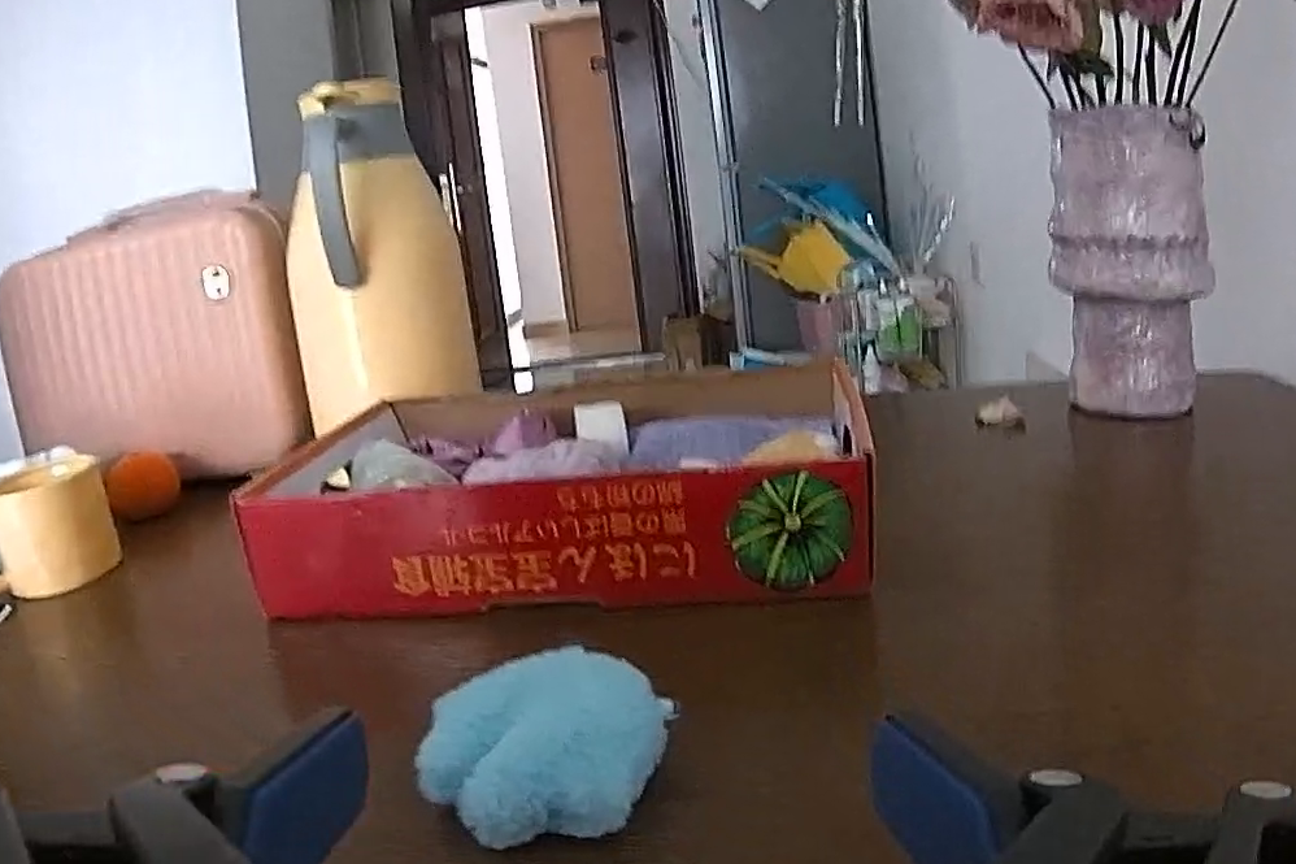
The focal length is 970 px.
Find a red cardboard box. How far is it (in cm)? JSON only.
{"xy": [791, 530], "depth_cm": 43.6}
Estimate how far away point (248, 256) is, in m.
0.714
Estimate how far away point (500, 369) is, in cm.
483.5
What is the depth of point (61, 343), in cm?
73.8
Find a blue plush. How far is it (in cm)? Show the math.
Position in the image: (553, 741)
Endpoints: (416, 762), (665, 732)
Size in the image = sqrt((665 - 416)**2 + (762 - 732)**2) = 251 px
Physical size ~ 8.5 cm
Depth = focal length * physical size / size in the image = 970 * 8.5 / 251 = 32.8 cm
